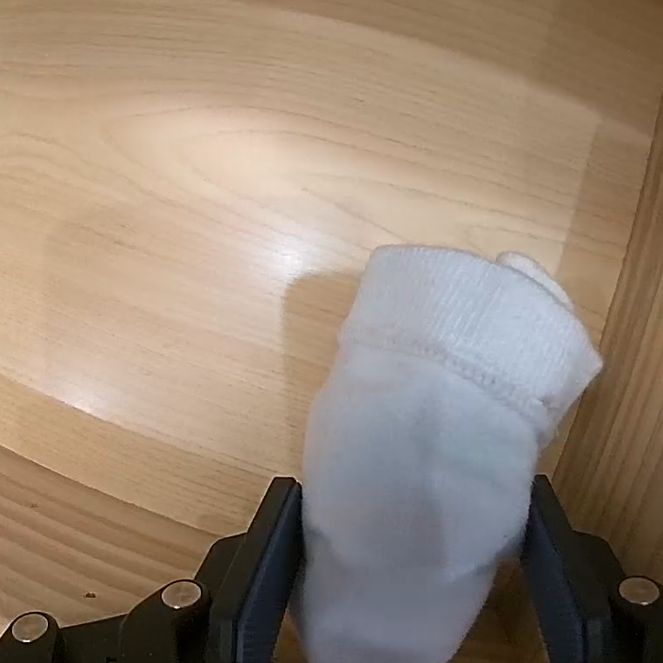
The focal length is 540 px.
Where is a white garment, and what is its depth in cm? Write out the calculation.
Position in the image: (463, 357)
Endpoints: (308, 422), (527, 511)
Size in pixels = sqrt((527 - 308)**2 + (511 - 422)**2) = 236 px
Physical size ~ 4.6 cm
Distance = focal length * physical size / size in pixels = 540 * 4.6 / 236 = 10.5 cm
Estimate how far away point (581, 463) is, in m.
0.140
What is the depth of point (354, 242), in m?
0.135
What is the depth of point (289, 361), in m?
0.137
